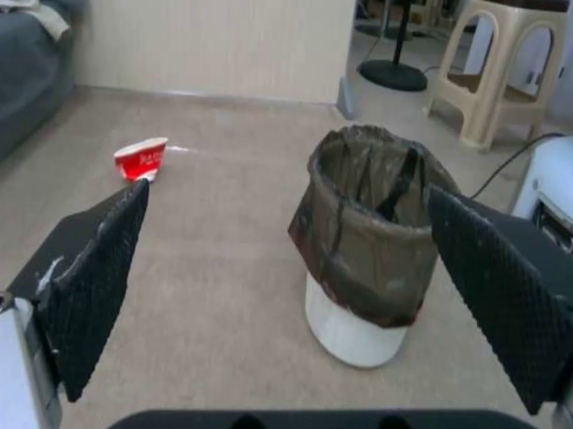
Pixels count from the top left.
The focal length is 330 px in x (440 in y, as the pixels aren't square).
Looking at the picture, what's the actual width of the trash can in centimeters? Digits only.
24.0
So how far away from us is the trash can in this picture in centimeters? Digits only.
46.5
